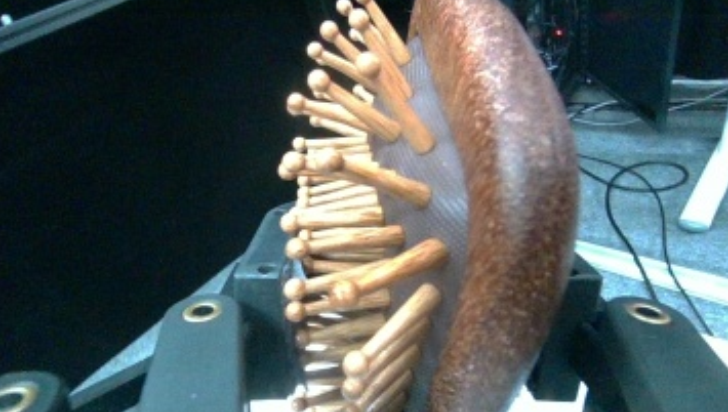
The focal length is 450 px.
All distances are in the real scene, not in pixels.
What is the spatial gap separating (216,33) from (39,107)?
18.74 inches

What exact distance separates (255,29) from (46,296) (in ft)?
2.936

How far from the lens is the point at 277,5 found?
4.344 feet

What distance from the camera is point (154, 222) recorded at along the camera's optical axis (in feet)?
3.990

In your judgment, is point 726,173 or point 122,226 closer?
point 122,226

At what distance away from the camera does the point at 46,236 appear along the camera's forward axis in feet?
3.334

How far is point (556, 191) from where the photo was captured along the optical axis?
5.0 cm

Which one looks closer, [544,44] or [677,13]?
[677,13]

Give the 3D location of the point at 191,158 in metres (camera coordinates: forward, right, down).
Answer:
(1.252, -0.490, -0.134)

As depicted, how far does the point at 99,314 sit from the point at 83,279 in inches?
4.59

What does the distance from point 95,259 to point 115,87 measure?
438 mm

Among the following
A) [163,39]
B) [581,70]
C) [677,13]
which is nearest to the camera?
[163,39]

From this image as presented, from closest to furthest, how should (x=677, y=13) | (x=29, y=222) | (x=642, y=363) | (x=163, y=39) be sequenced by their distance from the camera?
(x=642, y=363)
(x=29, y=222)
(x=163, y=39)
(x=677, y=13)

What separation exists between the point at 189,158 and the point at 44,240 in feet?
1.338

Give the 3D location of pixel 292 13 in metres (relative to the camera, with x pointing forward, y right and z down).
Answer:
(1.366, -0.221, -0.591)

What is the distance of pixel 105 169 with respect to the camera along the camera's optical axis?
3.559 feet

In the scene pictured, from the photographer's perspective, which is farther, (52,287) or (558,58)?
(558,58)

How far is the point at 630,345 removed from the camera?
64 mm

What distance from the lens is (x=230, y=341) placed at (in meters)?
0.063

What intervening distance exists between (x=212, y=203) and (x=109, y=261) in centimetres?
32.2

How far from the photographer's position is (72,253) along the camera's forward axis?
1.072 metres

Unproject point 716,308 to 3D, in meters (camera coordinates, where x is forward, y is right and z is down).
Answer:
(1.037, 0.811, 0.236)

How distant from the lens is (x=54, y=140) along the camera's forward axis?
0.985 metres
